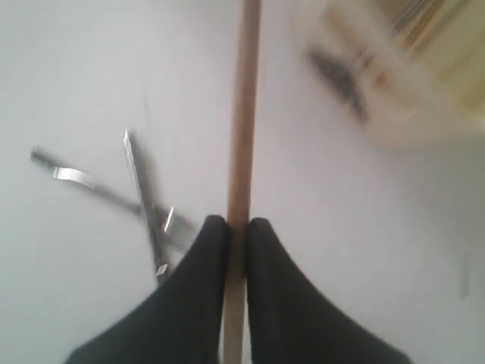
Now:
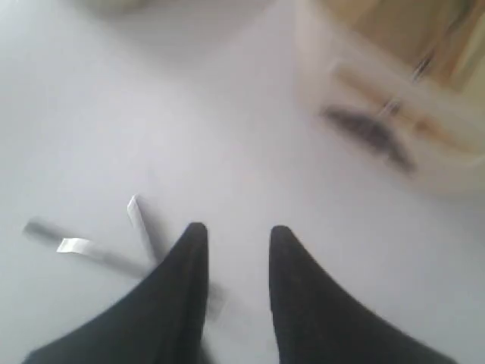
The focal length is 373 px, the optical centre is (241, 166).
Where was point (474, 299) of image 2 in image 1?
[390, 252]
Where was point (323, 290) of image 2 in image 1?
on the gripper
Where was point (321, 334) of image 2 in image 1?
on the gripper
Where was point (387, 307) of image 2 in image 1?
[324, 255]
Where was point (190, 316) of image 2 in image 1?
on the gripper
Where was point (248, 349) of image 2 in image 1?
hidden
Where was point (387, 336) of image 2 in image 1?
on the gripper
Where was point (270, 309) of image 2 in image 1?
on the gripper
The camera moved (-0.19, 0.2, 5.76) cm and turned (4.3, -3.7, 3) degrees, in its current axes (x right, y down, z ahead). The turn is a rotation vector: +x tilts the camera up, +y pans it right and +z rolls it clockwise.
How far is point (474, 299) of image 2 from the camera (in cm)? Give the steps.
In image 1: (390, 252)
Lens distortion: small
Corrected for the turn = (390, 252) rotated by (-4.3, 3.7, -3) degrees = (427, 276)
Parallax in x = 427 - 474 = -47 px
Pixels from centre = 427 - 241 = 186 px
Depth = (focal length · move right - pixels from centre · move ahead) / parallax = (373 · (-0.19) - 186 · 5.76) / (-47) = (-70.87 - 1071.36) / (-47) = -1142.23 / (-47) = 24.3 cm
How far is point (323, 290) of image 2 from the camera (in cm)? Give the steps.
In image 1: it moves with the camera, so can't triangulate
Estimated depth ≈ 8.7 cm
